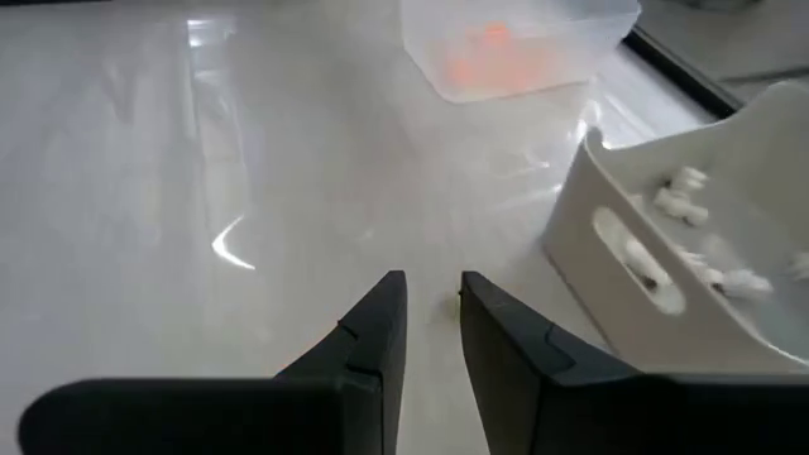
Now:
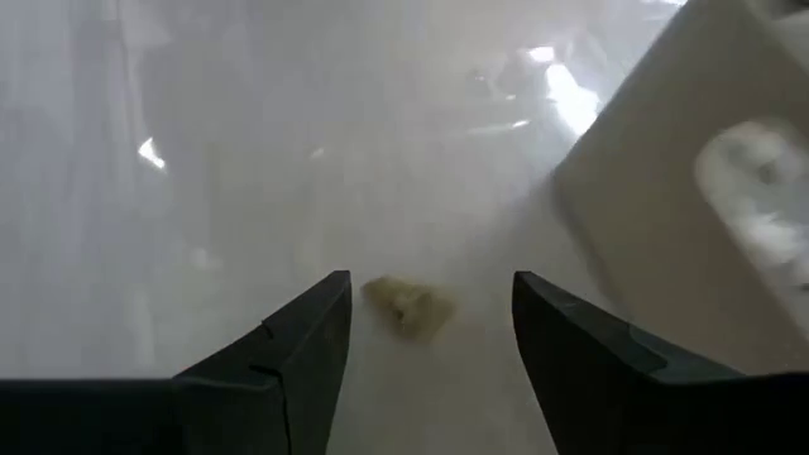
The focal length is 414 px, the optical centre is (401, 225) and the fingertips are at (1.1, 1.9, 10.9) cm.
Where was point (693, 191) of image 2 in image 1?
[597, 235]
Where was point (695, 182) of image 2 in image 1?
[595, 231]
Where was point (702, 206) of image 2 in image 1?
[602, 242]
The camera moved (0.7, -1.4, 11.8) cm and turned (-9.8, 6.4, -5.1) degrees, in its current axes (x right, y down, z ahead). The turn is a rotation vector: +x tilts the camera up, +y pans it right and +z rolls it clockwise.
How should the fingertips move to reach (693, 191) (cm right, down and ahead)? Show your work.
Same point in image 1: (597, 235)
Lens distortion: small
Without the rotation = (597, 235) rotated by (9.8, -6.4, 5.1) degrees = (546, 180)
Shift in x = 546 - 693 = -147 px
Pixels from centre = 546 - 401 = 145 px
Depth = (focal length * move right - pixels from centre * move ahead) / shift = (414 * 0.7 - 145 * 11.8) / (-147) = (289.8 - 1711) / (-147) = -1421.2 / (-147) = 9.7 cm
Right of the camera = (x - centre x) * depth / focal length = (693 - 401) * 9.7 / 414 = 6.8 cm
Down from the camera = (y - centre y) * depth / focal length = (191 - 225) * 9.7 / 414 = -0.8 cm
From the fingertips = (right, down, depth) - fingertips = (6.8, -0.8, 9.7) - (1.1, 1.9, 10.9) = (5.7, -2.7, -1.2) cm
If I closed now, would that point be between the fingertips? no
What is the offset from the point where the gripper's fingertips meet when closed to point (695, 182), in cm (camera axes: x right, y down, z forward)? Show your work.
Same point in image 1: (595, 231)
Lens distortion: small
Without the rotation = (595, 231) rotated by (9.8, -6.4, 5.1) degrees = (544, 176)
Shift in x = 544 - 695 = -151 px
Pixels from centre = 544 - 401 = 143 px
Depth = (focal length * move right - pixels from centre * move ahead) / shift = (414 * 0.7 - 143 * 11.8) / (-151) = (289.8 - 1687.4) / (-151) = -1397.6 / (-151) = 9.3 cm
Right of the camera = (x - centre x) * depth / focal length = (695 - 401) * 9.3 / 414 = 6.6 cm
Down from the camera = (y - centre y) * depth / focal length = (182 - 225) * 9.3 / 414 = -1.0 cm
From the fingertips = (right, down, depth) - fingertips = (6.6, -1.0, 9.3) - (1.1, 1.9, 10.9) = (5.5, -2.9, -1.6) cm
If I closed now, would that point be between the fingertips? no
